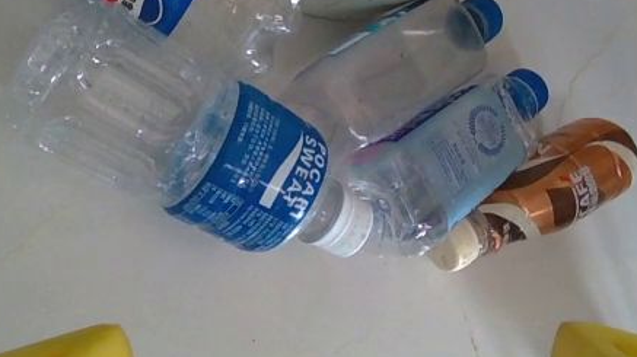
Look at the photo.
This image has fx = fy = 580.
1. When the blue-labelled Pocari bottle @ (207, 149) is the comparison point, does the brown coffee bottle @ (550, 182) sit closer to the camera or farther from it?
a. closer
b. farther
b. farther
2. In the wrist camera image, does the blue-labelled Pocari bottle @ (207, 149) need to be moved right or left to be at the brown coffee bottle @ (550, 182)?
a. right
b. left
a. right
